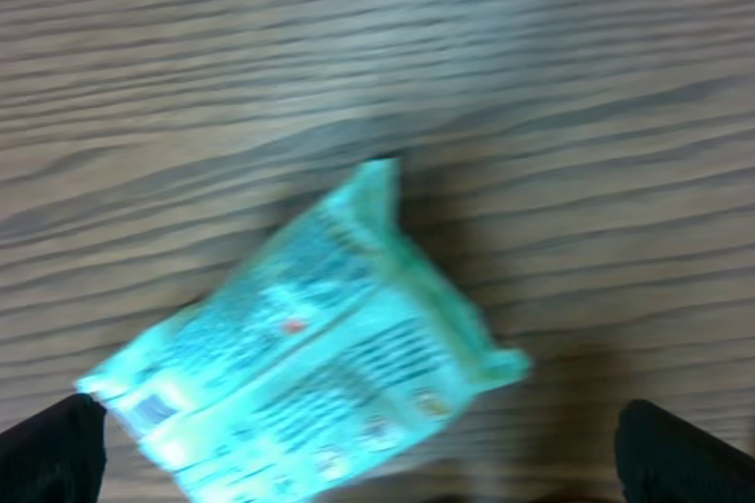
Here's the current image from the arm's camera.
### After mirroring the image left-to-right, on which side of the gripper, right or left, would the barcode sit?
right

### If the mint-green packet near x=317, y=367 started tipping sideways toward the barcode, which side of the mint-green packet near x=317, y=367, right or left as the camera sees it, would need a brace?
left

